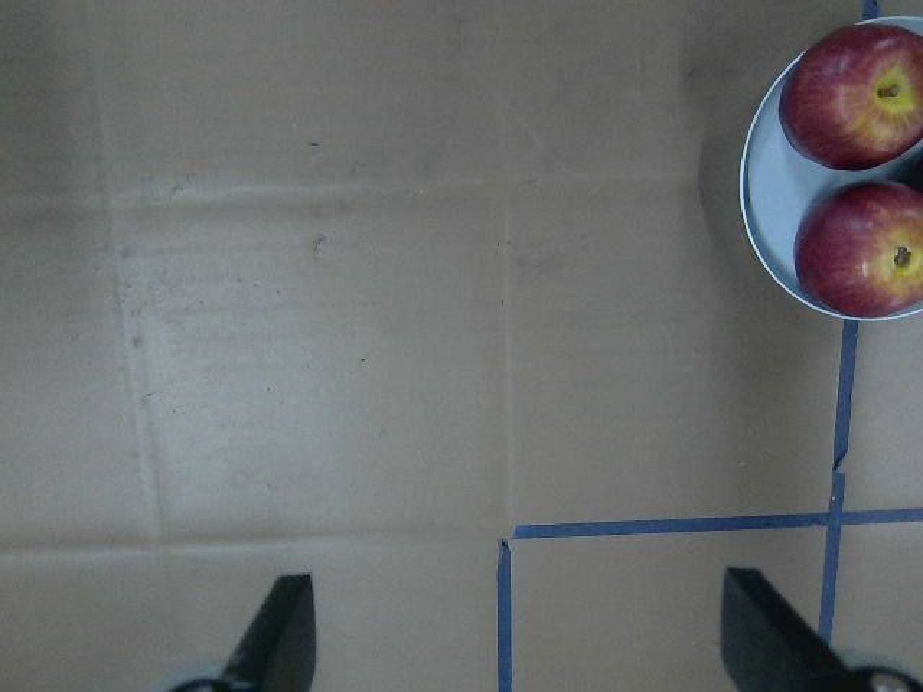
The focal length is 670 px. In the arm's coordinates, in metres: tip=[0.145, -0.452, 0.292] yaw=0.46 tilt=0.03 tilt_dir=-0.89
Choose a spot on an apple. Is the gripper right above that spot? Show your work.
Apple: at (860, 237)
Where the gripper would land: (480, 378)
Offset right in the image ≈ 0.213 m
Offset up in the image ≈ 0.089 m
Image right, in the arm's axes = (cos(yaw), sin(yaw)) = (cos(0.46), sin(0.46)) = (0.896, 0.444)
Image up, in the arm's axes = (-sin(yaw), cos(yaw)) = (-0.444, 0.896)
Move = offset right · image right + offset up · image up = 0.213 · (0.896, 0.444) + 0.089 · (-0.444, 0.896) = (0.151, 0.174) m
New position = tip + move = (0.145, -0.452) + (0.151, 0.174) = (0.296, -0.278) m
Length of the move = √(0.151² + 0.174²) = 0.230 m
Lined up (within 0.02 m)? 0.230 ≥ 0.02, so no
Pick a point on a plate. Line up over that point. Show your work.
Plate: at (780, 183)
Where the gripper would land: (480, 378)
Offset right in the image ≈ 0.192 m
Offset up in the image ≈ 0.124 m
Image right, in the arm's axes = (cos(yaw), sin(yaw)) = (cos(0.46), sin(0.46)) = (0.896, 0.444)
Image up, in the arm's axes = (-sin(yaw), cos(yaw)) = (-0.444, 0.896)
Move = offset right · image right + offset up · image up = 0.192 · (0.896, 0.444) + 0.124 · (-0.444, 0.896) = (0.117, 0.196) m
New position = tip + move = (0.145, -0.452) + (0.117, 0.196) = (0.262, -0.256) m
Length of the move = √(0.117² + 0.196²) = 0.228 m
Lined up already (within 0.02 m)? 0.228 ≥ 0.02, so no
